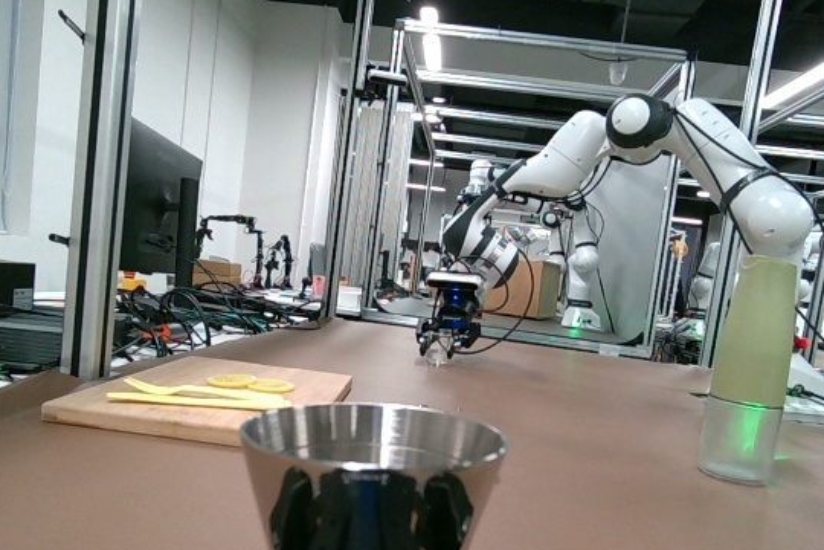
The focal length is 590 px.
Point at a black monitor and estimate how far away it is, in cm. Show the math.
Location: (162, 168)
Edge pixels: (155, 272), (166, 139)
Size in the image = √((166 - 155)² + (272 - 139)²) = 133 px
True size ≈ 30.9 cm
Distance from the camera = focal length · true size / size in the image = 590 · 30.9 / 133 = 137.1 cm
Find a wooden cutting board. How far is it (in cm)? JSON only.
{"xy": [87, 408], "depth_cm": 53.1}
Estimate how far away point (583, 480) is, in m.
0.558
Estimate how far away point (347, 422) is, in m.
0.155
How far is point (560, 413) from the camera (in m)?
0.854
